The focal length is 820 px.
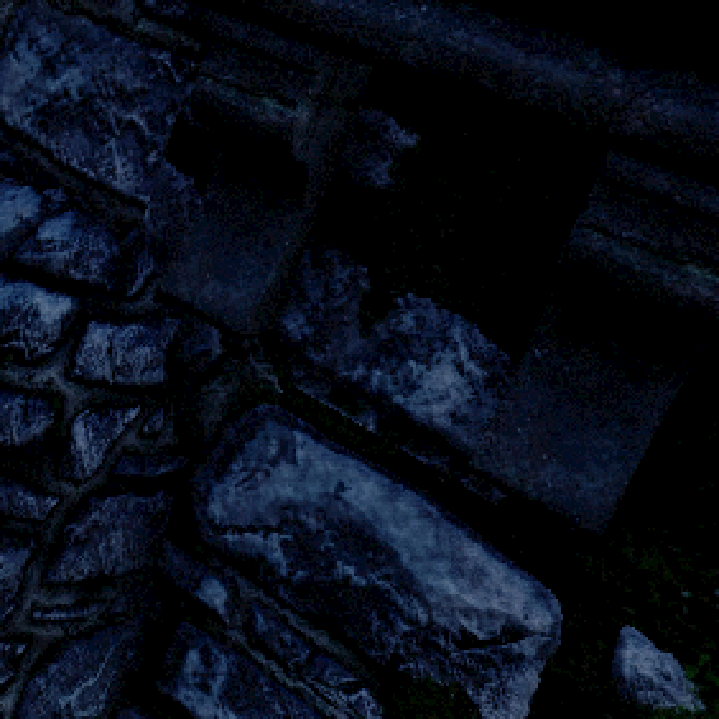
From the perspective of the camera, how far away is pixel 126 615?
2.82 meters

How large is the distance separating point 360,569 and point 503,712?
511 millimetres

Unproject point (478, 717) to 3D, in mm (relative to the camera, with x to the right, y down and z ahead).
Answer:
(294, 972, 2533)

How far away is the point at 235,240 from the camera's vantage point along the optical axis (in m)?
2.32

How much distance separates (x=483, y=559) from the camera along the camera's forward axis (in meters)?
2.44

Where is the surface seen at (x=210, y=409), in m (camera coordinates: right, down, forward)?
(-0.50, 0.15, 2.68)

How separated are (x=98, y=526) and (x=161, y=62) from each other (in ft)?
4.96

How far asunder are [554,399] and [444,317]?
1.27 ft

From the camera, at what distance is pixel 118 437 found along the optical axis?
8.35 feet

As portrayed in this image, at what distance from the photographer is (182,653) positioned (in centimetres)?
291

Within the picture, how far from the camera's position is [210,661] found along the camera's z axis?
9.39 ft

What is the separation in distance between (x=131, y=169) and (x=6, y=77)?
0.67 metres

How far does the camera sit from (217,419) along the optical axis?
2.67 meters

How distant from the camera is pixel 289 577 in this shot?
2.68m

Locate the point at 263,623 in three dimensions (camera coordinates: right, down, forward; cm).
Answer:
(-33, 83, 275)

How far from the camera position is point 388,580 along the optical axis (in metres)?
2.55

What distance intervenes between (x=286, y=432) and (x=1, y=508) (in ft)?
2.95
